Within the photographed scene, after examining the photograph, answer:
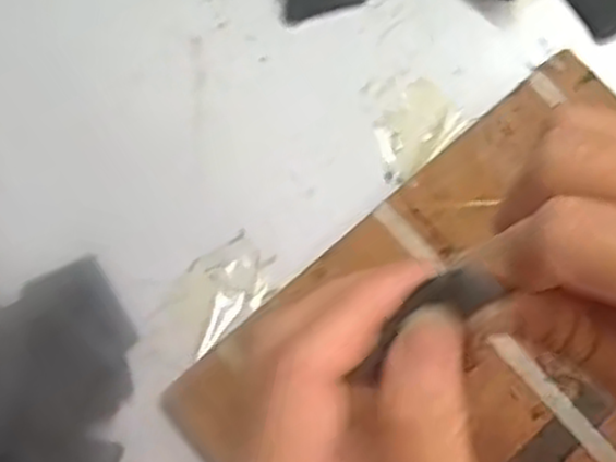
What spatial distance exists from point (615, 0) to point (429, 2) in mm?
104

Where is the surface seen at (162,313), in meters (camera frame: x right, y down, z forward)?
(-0.072, 0.041, 0.452)

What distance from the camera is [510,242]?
195 mm

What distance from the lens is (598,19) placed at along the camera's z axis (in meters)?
0.446

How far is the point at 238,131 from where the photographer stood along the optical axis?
0.469 m

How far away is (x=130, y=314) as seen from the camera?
0.453 metres

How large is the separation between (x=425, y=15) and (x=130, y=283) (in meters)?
0.215

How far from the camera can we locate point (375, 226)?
1.413ft

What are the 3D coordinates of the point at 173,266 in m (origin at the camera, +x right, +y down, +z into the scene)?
(-0.067, 0.018, 0.457)

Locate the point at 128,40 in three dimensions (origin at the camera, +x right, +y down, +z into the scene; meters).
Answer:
(-0.099, -0.107, 0.495)

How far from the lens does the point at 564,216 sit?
7.13 inches

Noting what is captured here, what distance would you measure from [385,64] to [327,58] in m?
0.032

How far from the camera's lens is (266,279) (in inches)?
17.50

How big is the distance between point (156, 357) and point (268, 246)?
7.8 cm

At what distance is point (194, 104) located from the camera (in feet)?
1.573

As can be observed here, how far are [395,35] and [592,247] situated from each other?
314 mm

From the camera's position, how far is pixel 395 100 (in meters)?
0.461

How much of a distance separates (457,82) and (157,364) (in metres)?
0.216
